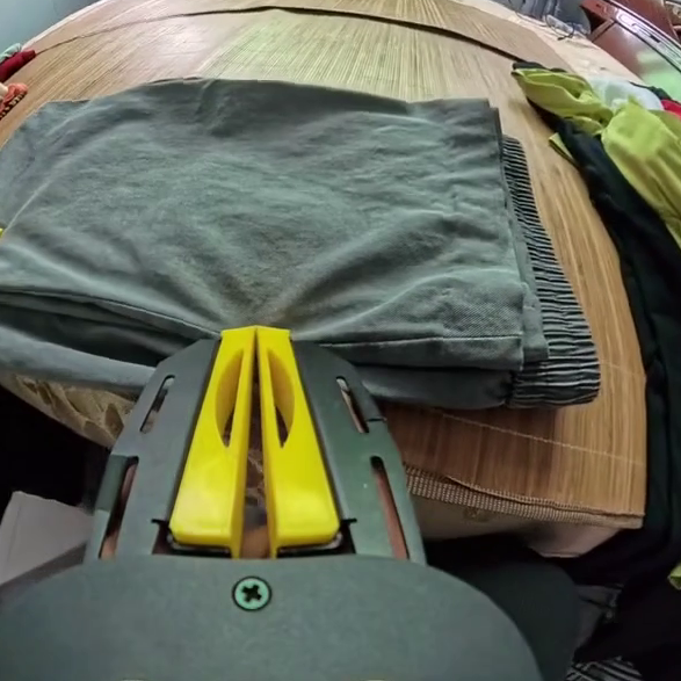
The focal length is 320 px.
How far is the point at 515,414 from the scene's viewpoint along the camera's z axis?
192 millimetres

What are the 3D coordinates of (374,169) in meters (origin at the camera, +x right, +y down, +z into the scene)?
(0.029, -0.123, 0.222)

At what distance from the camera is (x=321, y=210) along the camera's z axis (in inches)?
8.10

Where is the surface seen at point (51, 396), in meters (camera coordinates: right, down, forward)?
(-0.235, 0.046, 0.194)

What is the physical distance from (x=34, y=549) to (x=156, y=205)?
3.197 ft

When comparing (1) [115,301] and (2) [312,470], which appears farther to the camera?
(1) [115,301]

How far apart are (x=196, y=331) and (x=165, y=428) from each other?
10.3cm

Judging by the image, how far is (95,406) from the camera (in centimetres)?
19.0

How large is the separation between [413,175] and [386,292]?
0.335 ft

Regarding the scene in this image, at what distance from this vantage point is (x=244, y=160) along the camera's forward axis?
0.228 meters

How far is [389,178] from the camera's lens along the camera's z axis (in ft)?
0.716

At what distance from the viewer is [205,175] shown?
22.0 centimetres

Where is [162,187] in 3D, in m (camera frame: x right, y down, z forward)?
(-0.133, -0.123, 0.212)

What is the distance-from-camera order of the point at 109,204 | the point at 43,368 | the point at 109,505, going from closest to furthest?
the point at 109,505, the point at 43,368, the point at 109,204

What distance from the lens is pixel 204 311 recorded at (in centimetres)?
17.3

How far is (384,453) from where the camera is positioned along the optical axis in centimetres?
7.9

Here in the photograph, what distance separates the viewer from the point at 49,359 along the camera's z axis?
15.0 cm

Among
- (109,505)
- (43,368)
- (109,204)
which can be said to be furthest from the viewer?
(109,204)

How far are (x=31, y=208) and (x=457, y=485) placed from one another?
0.402 meters

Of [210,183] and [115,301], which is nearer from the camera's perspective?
[115,301]

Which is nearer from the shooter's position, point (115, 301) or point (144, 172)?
point (115, 301)

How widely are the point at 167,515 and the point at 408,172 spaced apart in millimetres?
244

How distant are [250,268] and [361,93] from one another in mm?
201
